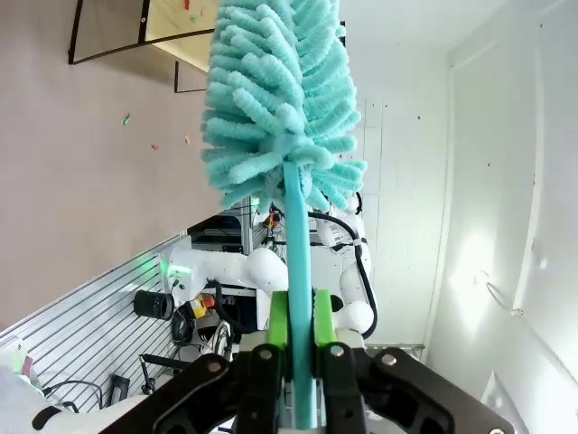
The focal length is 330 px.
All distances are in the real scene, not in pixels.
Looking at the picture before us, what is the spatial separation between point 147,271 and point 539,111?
235.4 cm

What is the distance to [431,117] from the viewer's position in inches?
110.27

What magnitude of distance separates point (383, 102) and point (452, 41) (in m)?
0.904

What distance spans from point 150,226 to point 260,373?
2.146 feet

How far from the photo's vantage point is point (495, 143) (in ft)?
7.419

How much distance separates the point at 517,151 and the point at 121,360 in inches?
102.57

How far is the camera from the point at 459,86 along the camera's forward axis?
264.3 cm

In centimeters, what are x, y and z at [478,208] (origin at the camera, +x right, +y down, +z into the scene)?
(162.4, -20.0, 259.0)

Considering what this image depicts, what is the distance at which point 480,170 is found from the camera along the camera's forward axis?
2534 millimetres

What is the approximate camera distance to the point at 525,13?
1.501 m

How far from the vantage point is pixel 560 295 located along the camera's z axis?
153.1 cm

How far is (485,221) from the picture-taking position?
2.489m

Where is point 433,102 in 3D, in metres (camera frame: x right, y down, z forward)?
(1.313, -1.216, 2.747)

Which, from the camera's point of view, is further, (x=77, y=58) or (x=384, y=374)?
(x=77, y=58)

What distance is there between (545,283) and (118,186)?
2342 mm

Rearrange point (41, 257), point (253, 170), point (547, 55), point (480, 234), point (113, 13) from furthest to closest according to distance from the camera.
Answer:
1. point (480, 234)
2. point (547, 55)
3. point (113, 13)
4. point (41, 257)
5. point (253, 170)

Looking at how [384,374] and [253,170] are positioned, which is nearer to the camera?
[384,374]

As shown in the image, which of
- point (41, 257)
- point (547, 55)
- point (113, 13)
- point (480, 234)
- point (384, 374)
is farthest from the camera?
point (480, 234)

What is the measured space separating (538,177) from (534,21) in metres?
1.113

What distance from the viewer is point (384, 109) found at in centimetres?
284.4

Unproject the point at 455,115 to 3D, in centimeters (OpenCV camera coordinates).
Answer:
(155.8, -112.5, 278.4)

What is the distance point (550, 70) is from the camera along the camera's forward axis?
4.723 feet
